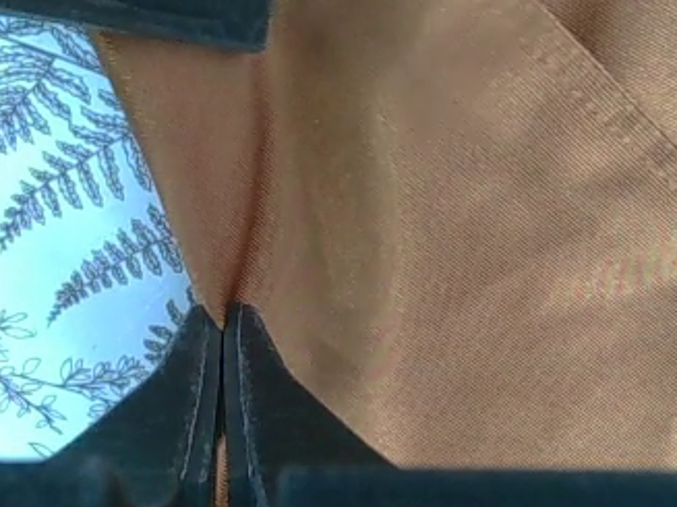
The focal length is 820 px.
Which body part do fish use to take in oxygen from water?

Their gills

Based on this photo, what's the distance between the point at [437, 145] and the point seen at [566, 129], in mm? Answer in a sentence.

The distance of the point at [437, 145] from the point seen at [566, 129] is about 25 mm.

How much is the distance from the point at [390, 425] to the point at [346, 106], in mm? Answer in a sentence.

The point at [346, 106] lies at a distance from the point at [390, 425] of about 66 mm.

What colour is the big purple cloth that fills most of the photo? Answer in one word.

Brown

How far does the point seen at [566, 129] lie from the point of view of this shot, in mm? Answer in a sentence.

The z-distance from the camera to the point seen at [566, 129] is 161 mm.

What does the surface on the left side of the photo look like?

It is a pale blue surface printed with dark fern-like leaves.

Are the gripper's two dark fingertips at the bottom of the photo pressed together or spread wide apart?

Pressed together

